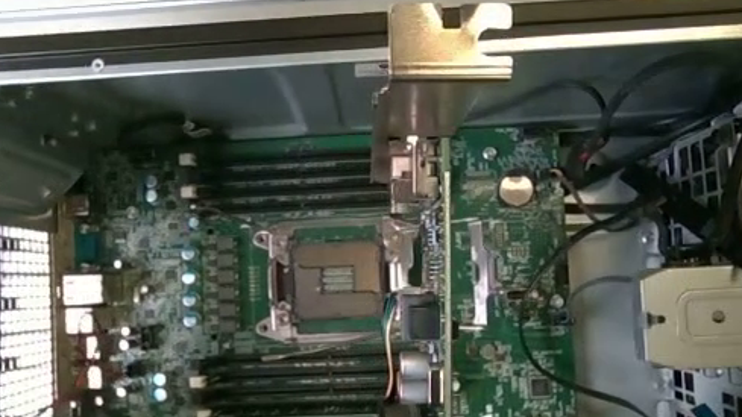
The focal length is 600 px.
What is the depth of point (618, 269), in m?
0.379
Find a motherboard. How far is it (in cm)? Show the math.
Pixel: (273, 288)
Edges: (81, 357), (568, 330)
Span in the image = √((568 - 81)² + (357 - 330)²) = 488 px
Actual span ≈ 29.9 cm
Distance = focal length × actual span / span in the image = 600 × 29.9 / 488 = 36.8 cm
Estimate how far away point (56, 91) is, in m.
0.257
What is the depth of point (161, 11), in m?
0.408
